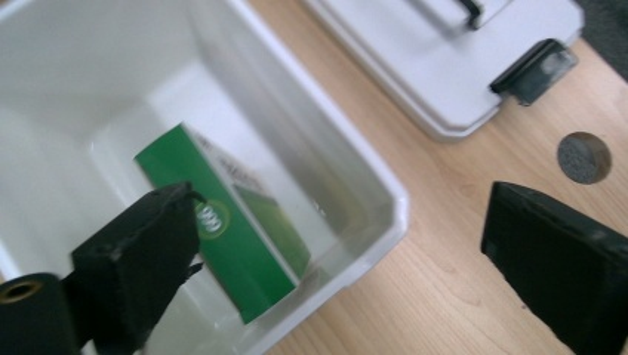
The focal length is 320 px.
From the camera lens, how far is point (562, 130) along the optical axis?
0.970ft

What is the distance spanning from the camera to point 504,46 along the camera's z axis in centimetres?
27.9

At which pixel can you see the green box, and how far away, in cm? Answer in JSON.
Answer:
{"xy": [222, 228], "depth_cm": 14.1}

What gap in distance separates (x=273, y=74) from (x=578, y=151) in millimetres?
287

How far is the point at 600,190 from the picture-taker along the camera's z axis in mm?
287

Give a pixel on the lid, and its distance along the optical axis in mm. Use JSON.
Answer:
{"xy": [445, 67], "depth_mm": 276}

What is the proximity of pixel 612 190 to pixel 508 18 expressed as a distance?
0.590 feet

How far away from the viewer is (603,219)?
28.2 cm

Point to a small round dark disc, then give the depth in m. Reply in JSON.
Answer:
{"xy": [584, 157], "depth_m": 0.292}

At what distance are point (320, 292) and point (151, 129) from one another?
23.2cm

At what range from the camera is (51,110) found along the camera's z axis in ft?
0.82

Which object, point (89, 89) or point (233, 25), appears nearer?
point (233, 25)

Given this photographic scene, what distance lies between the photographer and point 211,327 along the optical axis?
0.27 metres

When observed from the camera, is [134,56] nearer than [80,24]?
No

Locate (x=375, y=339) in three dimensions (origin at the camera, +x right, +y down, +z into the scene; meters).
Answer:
(0.052, 0.135, 0.266)

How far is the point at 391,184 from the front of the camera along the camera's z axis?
15.6cm

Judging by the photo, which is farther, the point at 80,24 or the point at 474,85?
the point at 474,85

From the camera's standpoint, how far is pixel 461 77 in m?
0.28

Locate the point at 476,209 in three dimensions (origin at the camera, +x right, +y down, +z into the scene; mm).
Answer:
(144, 29, 284)

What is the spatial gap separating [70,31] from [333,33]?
0.21 m
